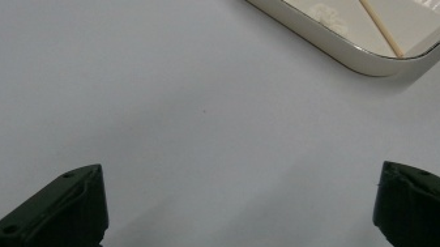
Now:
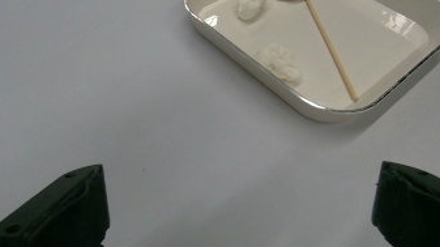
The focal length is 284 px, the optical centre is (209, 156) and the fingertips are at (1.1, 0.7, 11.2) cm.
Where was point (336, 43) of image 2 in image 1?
[375, 9]
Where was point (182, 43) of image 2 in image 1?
[227, 9]
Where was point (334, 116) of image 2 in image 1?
[385, 65]
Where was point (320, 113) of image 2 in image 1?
[373, 61]
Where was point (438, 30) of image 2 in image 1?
out of view
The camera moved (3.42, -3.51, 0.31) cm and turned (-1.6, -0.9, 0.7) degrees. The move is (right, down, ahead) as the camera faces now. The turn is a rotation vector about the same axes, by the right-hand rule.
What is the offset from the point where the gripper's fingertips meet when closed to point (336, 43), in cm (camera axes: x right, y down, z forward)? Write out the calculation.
In image 1: (375, 9)
Lens distortion: small
Corrected for the turn = (375, 9) rotated by (1.6, 0.9, -0.7) degrees = (382, -5)
Parallax in y = -5 − 43 = -48 px
Pixels from centre = -5 − 156 = -161 px
Depth = (focal length × move down − pixels from centre × move ahead) / parallax = (284 × (-3.51) − (-161) × 0.31) / (-48) = (-996.84 − (-49.91)) / (-48) = -946.93 / (-48) = 19.7 cm
Right of the camera = (x − centre x) × depth / focal length = (336 − 209) × 19.7 / 284 = 8.8 cm
Down from the camera = (y − centre y) × depth / focal length = (43 − 156) × 19.7 / 284 = -7.8 cm
Offset = (right, down, depth) − fingertips = (8.8, -7.8, 19.7) − (1.1, 0.7, 11.2) = (7.7, -8.5, 8.5) cm
If I closed now, would that point be between the fingertips? no
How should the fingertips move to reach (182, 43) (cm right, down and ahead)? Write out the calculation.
In image 1: (227, 9)
Lens distortion: small
Corrected for the turn = (227, 9) rotated by (1.6, 0.9, -0.7) degrees = (230, -2)
Parallax in x = 230 − 182 = 48 px
Pixels from centre = 230 − 209 = 21 px
Depth = (focal length × move right − pixels from centre × move ahead) / parallax = (284 × 3.42 − 21 × 0.31) / 48 = (971.28 − 6.51) / 48 = 964.77 / 48 = 20.1 cm
Right of the camera = (x − centre x) × depth / focal length = (182 − 209) × 20.1 / 284 = -1.9 cm
Down from the camera = (y − centre y) × depth / focal length = (43 − 156) × 20.1 / 284 = -8.0 cm
Offset = (right, down, depth) − fingertips = (-1.9, -8.0, 20.1) − (1.1, 0.7, 11.2) = (-3.0, -8.7, 8.9) cm
If I closed now, would that point be between the fingertips? no
